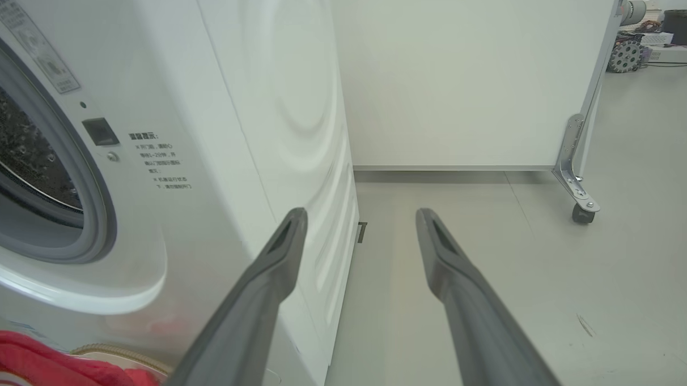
Let me know the depth of point 471,279.
1: 7.4 cm
2: 61.7 cm
3: 15.0 cm
4: 30.4 cm

1

Let me know the depth of point 534,88.
1: 69.3 cm
2: 117.3 cm

1

Let me know the depth of point 131,89.
1: 92.0 cm
2: 17.4 cm
3: 52.8 cm
4: 30.3 cm

2

Let me know the depth of the white panel seen at 453,73.
1: 140.8 cm
2: 71.3 cm

2

Let me know the depth of point 289,368.
1: 17.8 cm
2: 38.1 cm
3: 26.1 cm
4: 55.7 cm

2

